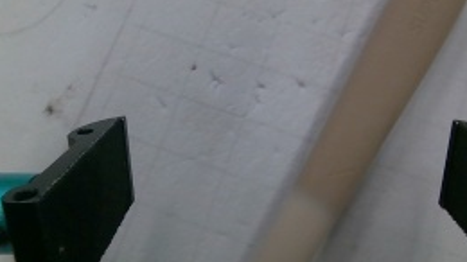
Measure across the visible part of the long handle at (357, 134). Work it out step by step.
Actual size ≈ 1.8 cm
Endpoints: (328, 118), (378, 146)
Apparent size = √((378 - 328)² + (146 - 118)²) = 57 px
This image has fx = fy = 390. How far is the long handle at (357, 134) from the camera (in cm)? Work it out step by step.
Distance = focal length · actual size / apparent size = 390 · 1.8 / 57 = 12.3 cm
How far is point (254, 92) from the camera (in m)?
0.140
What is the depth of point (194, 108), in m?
0.139
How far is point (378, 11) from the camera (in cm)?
14.9
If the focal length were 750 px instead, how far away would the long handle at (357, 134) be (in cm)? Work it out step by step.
Distance = focal length · actual size / apparent size = 750 · 1.8 / 57 = 23.7 cm
